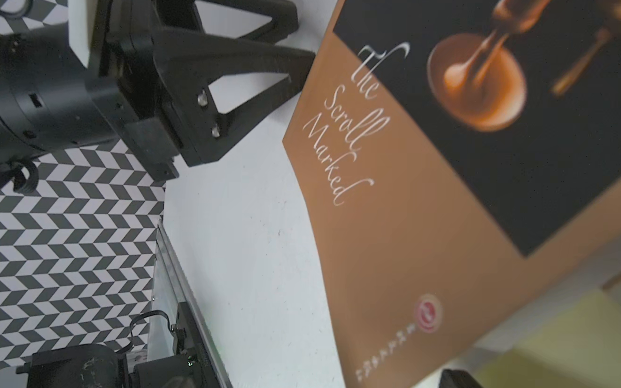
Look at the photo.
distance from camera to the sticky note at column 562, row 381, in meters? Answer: 0.093
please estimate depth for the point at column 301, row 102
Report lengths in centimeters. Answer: 17.4
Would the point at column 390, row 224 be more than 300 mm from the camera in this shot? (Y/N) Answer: N
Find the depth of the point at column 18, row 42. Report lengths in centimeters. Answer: 13.8
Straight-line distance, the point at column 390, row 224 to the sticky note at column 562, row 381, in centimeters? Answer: 6.1
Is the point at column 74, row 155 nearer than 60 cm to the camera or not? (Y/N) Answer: Y
